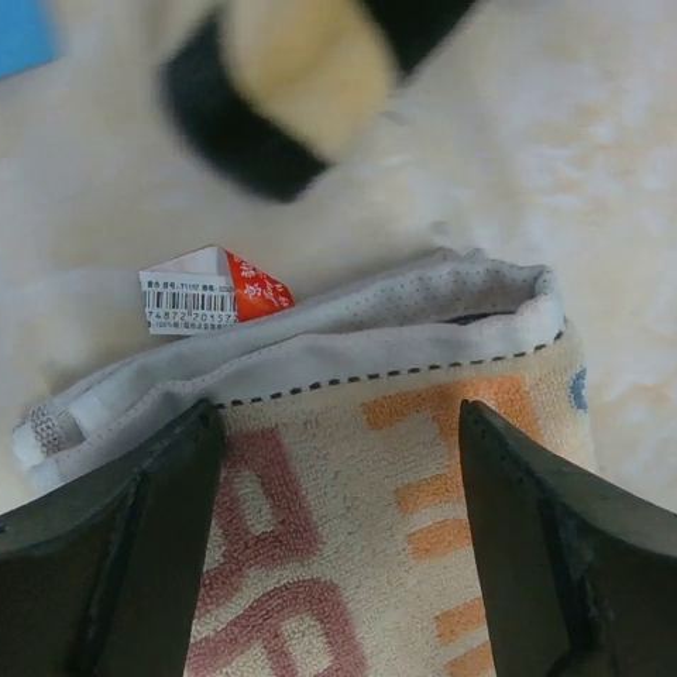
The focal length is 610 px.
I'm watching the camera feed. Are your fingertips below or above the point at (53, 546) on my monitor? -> The fingertips appear above the point at (53, 546) in the image.
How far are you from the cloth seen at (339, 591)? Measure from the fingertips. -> Around 4.4 cm, I'd say.
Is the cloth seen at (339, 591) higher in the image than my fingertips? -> No.
